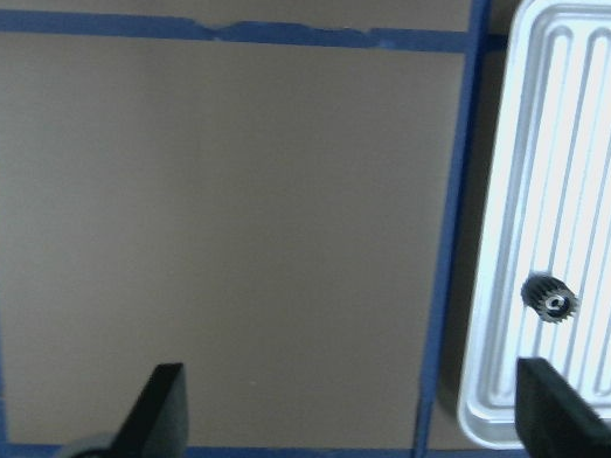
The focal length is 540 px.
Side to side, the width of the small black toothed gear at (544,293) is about 2.2 cm.
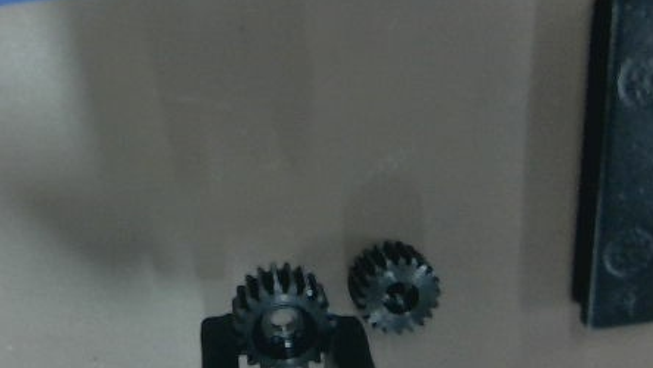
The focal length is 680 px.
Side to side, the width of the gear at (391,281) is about 2.1 cm.
